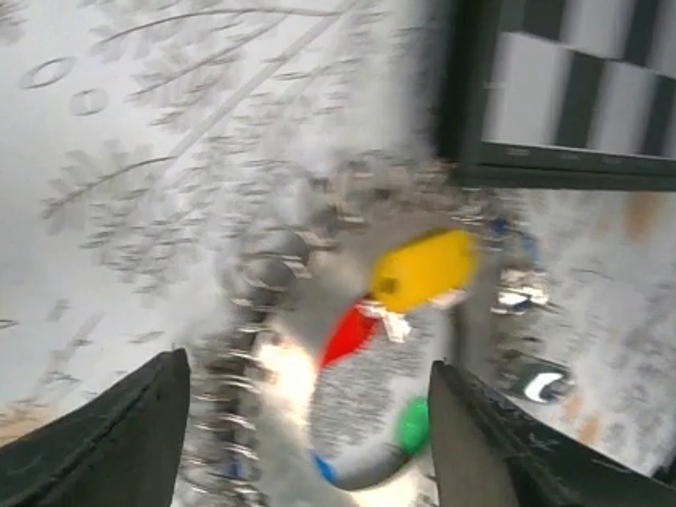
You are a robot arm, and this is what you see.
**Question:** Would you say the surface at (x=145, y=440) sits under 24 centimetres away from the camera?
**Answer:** Yes.

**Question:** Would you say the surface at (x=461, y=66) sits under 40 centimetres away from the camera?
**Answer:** Yes.

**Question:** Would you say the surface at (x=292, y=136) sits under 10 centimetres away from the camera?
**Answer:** No.

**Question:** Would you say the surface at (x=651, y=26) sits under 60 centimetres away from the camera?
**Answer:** Yes.

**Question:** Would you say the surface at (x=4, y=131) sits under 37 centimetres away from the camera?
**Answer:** Yes.

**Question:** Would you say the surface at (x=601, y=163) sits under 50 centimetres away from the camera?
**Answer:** Yes.

